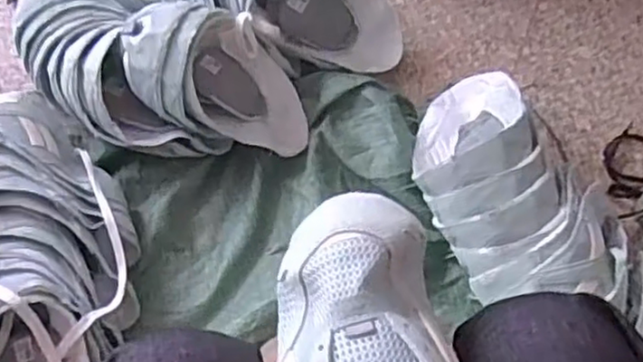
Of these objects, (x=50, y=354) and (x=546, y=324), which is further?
(x=50, y=354)

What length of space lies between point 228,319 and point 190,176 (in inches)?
8.38

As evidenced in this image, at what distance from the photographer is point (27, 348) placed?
2.539ft

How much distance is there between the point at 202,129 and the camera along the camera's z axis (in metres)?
0.880

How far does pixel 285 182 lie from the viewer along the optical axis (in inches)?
35.67

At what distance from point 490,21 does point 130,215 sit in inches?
25.32

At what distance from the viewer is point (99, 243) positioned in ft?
2.692

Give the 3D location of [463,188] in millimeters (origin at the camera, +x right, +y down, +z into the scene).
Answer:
(159, 8, 775)

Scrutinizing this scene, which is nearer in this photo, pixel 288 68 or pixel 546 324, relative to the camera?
pixel 546 324

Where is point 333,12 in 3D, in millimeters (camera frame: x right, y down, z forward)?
(17, -251, 1004)

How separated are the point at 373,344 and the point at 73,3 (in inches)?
29.29

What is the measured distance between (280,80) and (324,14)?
0.385 ft

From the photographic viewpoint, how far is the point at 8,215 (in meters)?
0.786

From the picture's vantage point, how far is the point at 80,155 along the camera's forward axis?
33.93 inches

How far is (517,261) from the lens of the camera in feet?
2.471

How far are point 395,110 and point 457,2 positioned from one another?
0.292 meters

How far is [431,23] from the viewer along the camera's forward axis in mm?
1103

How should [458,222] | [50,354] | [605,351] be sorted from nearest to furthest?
[605,351]
[50,354]
[458,222]

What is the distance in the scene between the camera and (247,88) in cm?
94.8

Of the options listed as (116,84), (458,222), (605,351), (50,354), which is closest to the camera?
(605,351)

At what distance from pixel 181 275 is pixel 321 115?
0.963 ft

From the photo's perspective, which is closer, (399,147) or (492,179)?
(492,179)

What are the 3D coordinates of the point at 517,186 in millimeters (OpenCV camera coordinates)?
(217, 6, 769)
